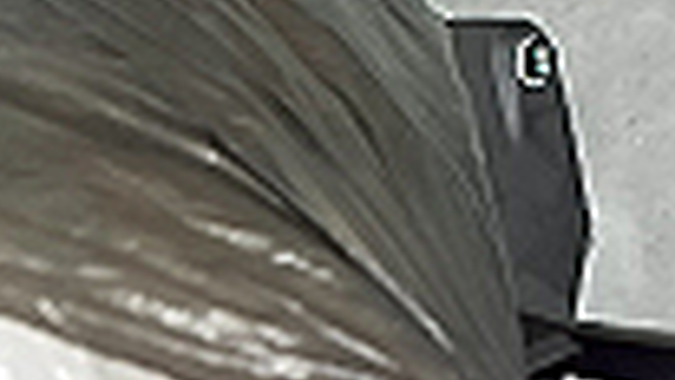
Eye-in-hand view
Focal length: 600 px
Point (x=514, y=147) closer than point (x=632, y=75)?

yes

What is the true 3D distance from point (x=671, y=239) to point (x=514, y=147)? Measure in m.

0.90

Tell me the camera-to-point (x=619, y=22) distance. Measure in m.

1.23

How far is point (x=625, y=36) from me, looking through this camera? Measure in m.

1.24

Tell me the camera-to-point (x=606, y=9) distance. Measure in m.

1.21

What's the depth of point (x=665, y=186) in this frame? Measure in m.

1.32

